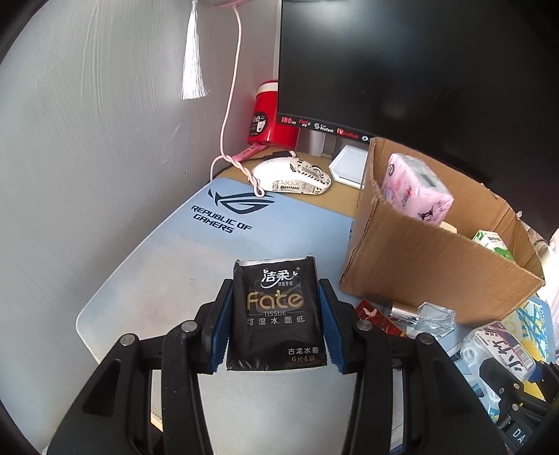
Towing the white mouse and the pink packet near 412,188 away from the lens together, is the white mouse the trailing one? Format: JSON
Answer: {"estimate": "no"}
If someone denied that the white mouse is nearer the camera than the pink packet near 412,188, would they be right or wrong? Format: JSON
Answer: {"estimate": "right"}
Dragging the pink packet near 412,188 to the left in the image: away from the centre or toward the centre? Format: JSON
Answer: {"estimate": "toward the centre"}
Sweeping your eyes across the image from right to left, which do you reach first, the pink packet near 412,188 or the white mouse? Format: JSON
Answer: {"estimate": "the pink packet"}
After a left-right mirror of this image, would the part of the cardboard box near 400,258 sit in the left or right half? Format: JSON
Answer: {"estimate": "left"}
